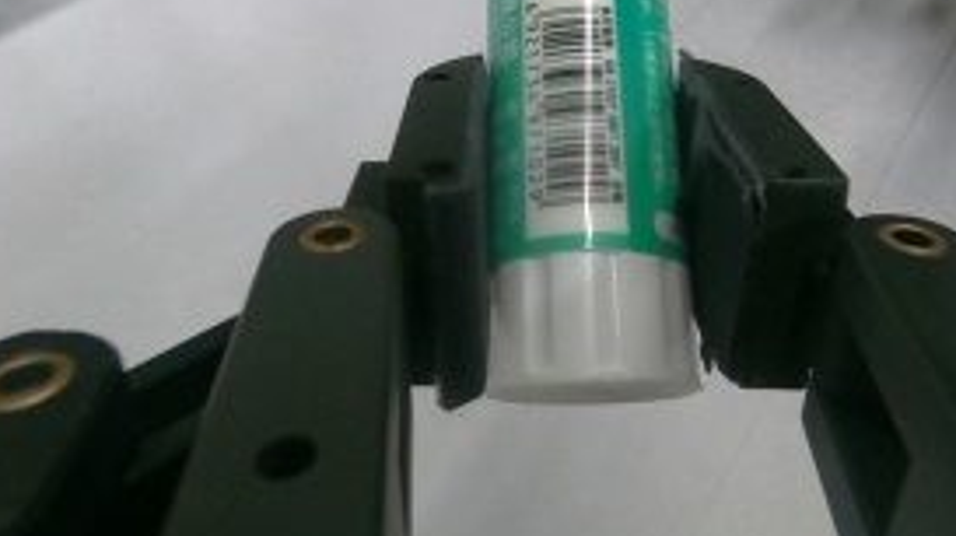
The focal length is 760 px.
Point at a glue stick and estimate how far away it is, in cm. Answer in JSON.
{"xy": [593, 327], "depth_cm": 8.1}
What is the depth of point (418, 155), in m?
0.08
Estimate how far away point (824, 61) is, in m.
0.31
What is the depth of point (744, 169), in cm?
7.9
